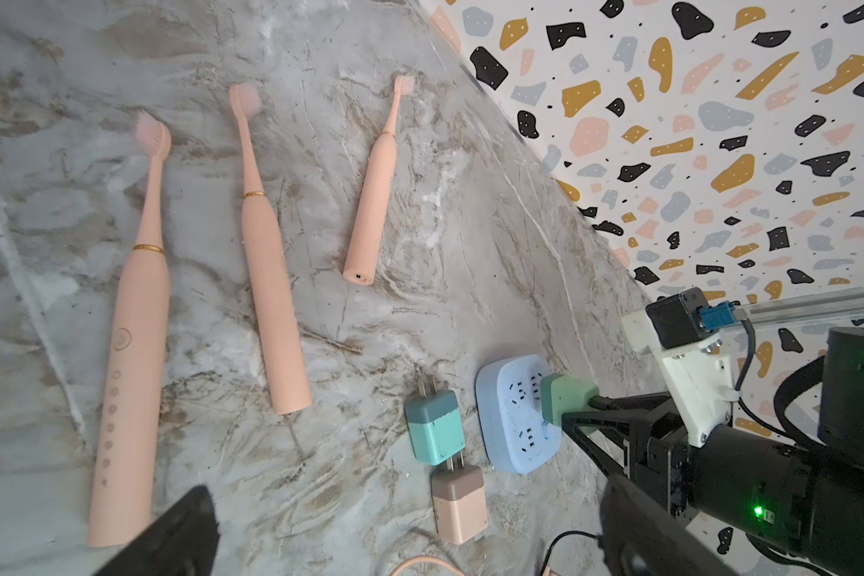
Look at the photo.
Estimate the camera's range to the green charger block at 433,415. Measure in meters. I'd say 0.301 meters.
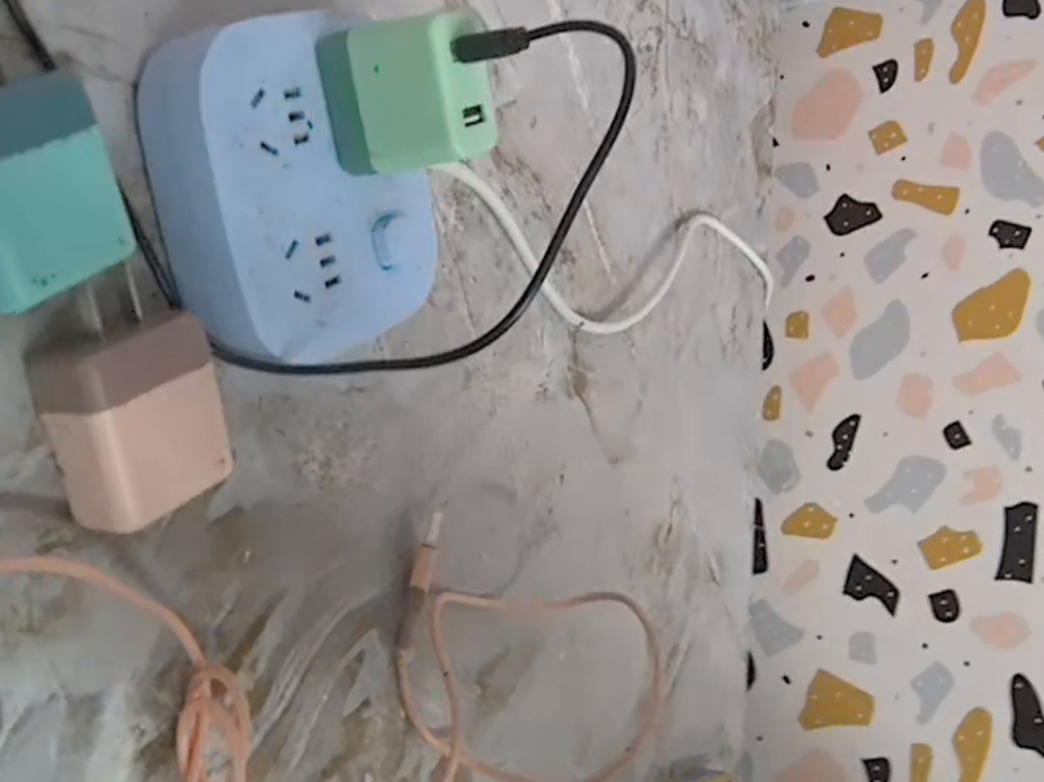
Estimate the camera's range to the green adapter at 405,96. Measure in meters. I'd say 0.309 meters.
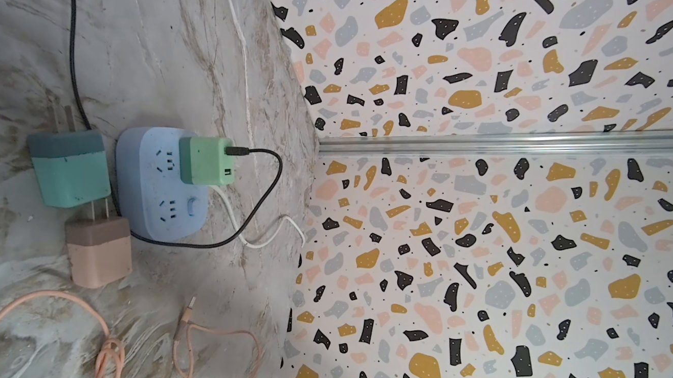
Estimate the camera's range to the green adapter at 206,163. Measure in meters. I'd say 0.315 meters.
